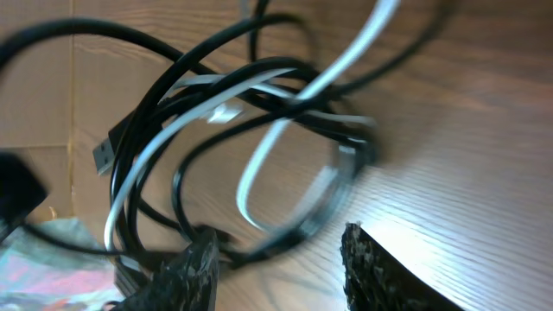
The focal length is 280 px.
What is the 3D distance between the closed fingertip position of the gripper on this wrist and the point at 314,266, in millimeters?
194

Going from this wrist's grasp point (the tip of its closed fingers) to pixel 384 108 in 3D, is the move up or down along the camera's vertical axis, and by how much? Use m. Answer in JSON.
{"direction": "up", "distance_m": 0.070}

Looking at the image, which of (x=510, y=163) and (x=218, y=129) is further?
(x=218, y=129)

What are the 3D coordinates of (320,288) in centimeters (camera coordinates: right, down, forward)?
(4.5, 12.9, 26.7)

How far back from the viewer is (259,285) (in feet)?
1.056

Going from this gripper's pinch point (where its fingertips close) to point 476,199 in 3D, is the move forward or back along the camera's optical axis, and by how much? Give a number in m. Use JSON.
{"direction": "forward", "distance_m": 0.088}

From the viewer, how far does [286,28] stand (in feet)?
0.883

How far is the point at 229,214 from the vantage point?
34.7 centimetres

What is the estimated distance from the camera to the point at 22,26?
631mm

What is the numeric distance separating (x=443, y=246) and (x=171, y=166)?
1.188ft

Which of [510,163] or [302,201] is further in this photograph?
[302,201]

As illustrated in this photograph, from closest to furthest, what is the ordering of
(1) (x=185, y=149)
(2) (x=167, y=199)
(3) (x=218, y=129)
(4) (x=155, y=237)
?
(3) (x=218, y=129) < (1) (x=185, y=149) < (2) (x=167, y=199) < (4) (x=155, y=237)

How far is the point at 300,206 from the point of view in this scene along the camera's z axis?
0.903ft

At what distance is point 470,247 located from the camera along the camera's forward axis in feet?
0.612

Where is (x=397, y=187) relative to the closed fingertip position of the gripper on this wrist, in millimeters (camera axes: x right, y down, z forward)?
(95, -9, 120)

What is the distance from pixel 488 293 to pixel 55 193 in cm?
95.9

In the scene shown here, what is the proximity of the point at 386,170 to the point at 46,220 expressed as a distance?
3.068ft

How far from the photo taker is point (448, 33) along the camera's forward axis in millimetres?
185

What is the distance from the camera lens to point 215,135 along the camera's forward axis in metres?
0.349

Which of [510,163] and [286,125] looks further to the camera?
[286,125]

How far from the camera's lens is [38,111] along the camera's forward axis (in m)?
0.702

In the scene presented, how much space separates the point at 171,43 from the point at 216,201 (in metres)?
0.235

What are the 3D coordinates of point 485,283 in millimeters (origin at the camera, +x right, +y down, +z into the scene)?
(139, 85, 183)

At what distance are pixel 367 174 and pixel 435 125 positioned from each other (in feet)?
0.201

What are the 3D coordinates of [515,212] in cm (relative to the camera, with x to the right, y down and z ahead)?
(14.8, 3.5, 17.0)

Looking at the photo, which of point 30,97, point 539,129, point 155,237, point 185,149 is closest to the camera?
point 539,129

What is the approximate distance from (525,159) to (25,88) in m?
0.921
